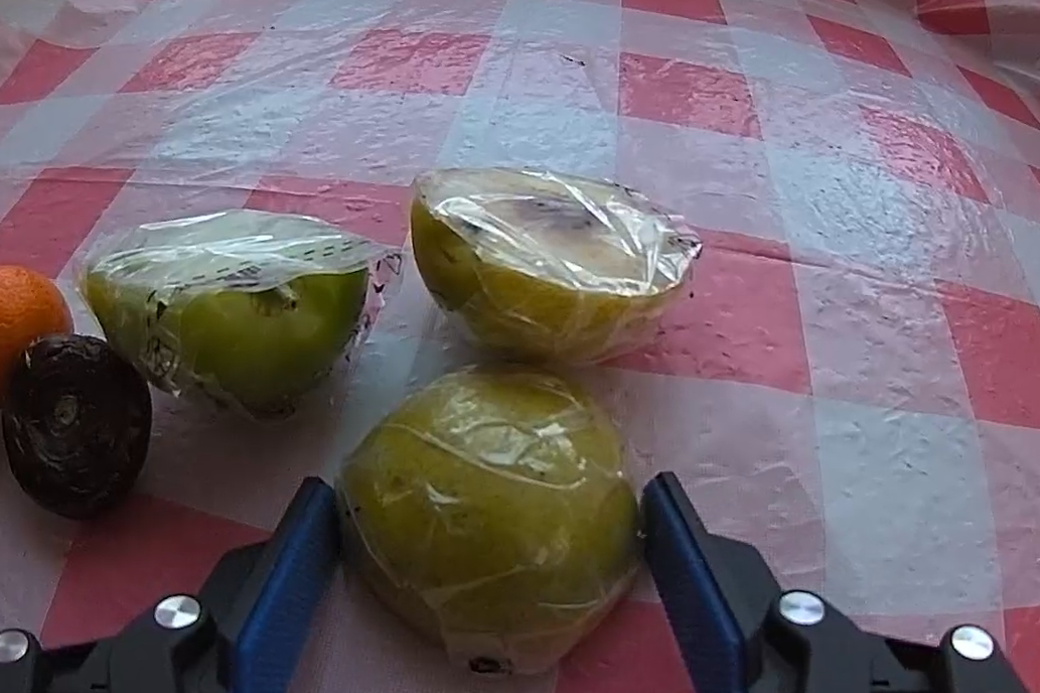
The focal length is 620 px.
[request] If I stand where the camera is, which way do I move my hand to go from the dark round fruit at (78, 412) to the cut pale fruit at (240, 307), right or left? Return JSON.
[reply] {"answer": "right"}
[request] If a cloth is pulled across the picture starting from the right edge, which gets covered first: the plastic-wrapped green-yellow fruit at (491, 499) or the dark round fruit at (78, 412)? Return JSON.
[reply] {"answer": "the plastic-wrapped green-yellow fruit"}
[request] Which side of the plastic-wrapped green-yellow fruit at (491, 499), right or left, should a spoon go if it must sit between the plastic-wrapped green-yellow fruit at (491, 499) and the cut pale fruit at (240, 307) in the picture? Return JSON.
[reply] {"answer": "left"}
